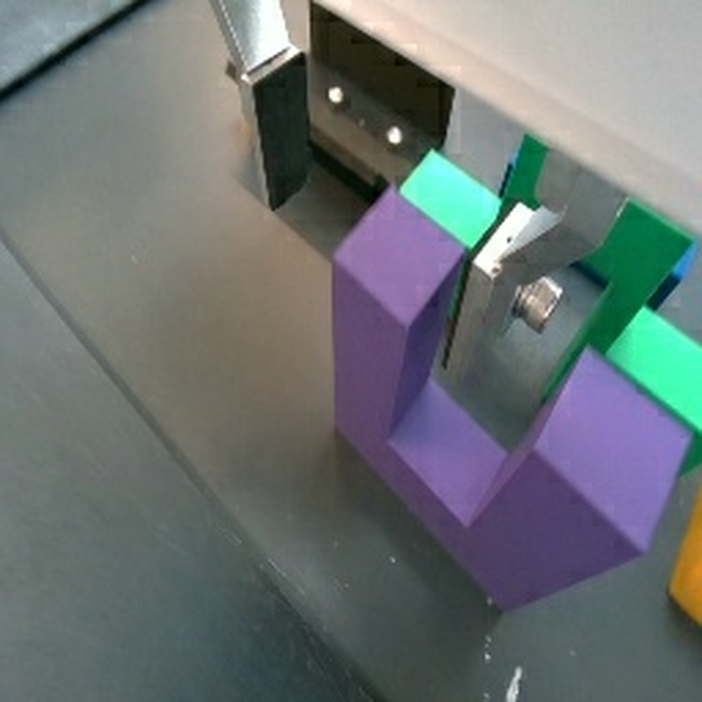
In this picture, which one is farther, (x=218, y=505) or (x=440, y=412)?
(x=218, y=505)

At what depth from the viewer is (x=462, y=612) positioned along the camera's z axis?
185 millimetres

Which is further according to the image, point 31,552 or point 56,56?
point 56,56

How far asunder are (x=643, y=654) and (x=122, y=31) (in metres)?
0.456

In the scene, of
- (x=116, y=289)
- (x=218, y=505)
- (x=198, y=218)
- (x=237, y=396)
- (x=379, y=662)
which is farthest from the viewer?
(x=198, y=218)

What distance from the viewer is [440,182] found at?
22.0cm

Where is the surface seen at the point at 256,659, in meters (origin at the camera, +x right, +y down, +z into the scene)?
(-0.031, 0.084, 0.153)

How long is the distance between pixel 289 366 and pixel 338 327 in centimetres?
8.3

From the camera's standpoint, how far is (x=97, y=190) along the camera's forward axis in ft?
0.917

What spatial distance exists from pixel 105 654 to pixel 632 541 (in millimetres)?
148

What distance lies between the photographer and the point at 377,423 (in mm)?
175

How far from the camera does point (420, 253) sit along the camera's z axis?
132 millimetres

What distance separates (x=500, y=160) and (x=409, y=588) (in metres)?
0.217

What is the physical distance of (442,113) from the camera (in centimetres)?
27.7

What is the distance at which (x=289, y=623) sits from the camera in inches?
6.72

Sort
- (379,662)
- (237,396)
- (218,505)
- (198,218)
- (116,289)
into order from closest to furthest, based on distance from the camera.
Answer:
(379,662) < (218,505) < (237,396) < (116,289) < (198,218)

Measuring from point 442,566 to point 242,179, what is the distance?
213mm

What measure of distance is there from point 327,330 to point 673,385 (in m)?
0.160

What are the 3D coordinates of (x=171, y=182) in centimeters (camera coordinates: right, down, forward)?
(-11.4, -8.4, 28.2)

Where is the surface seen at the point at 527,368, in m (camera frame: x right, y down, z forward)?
(0.100, 0.007, 0.230)

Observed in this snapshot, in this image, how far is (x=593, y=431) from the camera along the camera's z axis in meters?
0.109

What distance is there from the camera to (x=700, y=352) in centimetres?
18.1
